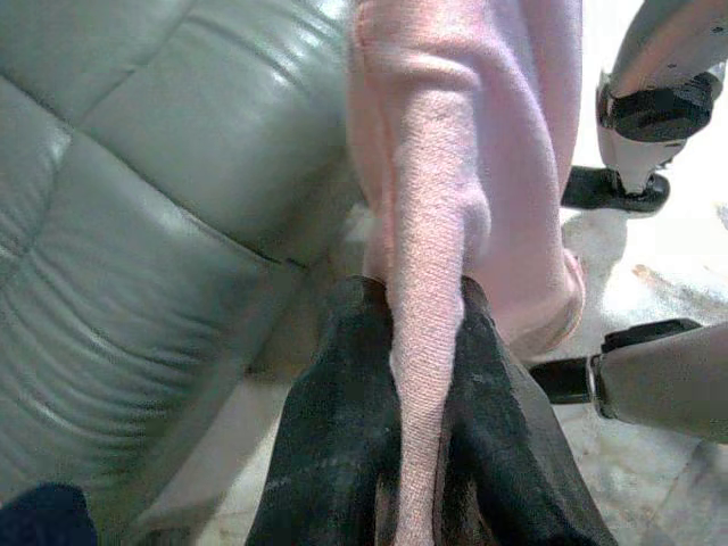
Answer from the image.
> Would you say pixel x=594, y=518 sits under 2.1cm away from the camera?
no
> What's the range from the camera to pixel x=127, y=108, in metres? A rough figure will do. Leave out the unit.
0.47
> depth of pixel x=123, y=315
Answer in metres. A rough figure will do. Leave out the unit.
0.43
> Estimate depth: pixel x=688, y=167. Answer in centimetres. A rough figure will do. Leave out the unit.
70
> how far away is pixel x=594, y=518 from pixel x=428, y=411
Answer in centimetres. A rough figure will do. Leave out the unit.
2
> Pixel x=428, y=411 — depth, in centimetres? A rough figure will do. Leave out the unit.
6
